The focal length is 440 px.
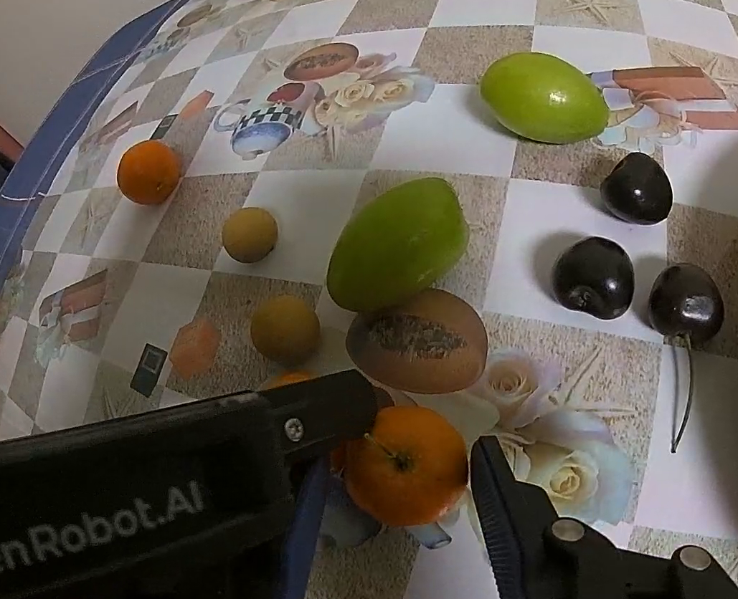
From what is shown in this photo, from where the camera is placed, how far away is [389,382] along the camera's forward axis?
15.4cm

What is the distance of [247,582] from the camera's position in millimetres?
64

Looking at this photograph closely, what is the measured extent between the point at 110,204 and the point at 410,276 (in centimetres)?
25.8

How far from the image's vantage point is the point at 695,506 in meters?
0.098

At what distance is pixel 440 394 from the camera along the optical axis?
0.478 ft

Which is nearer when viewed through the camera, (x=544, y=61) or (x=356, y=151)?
(x=544, y=61)

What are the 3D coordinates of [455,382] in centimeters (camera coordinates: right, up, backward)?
(2.9, -2.8, -14.5)

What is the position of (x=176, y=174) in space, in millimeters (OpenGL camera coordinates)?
(-121, 80, -250)

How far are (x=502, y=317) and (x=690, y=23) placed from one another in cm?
23.1

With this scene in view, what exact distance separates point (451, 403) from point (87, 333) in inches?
8.74

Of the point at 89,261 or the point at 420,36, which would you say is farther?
the point at 89,261

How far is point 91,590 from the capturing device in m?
0.033

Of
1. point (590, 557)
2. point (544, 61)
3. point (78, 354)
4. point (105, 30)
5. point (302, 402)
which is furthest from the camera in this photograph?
point (105, 30)

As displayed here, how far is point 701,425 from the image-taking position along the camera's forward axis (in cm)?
10.8

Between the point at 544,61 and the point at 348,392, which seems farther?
the point at 544,61

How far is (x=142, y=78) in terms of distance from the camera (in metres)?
0.374

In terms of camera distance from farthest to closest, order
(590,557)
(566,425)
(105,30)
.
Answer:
1. (105,30)
2. (566,425)
3. (590,557)

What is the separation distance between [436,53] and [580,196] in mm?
128

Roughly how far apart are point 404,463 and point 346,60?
239 millimetres

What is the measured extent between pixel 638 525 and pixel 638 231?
0.106 m

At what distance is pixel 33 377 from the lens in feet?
0.802

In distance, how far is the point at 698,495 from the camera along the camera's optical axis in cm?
10.0

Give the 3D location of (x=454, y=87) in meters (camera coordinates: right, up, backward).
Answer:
(0.042, 0.110, -0.205)
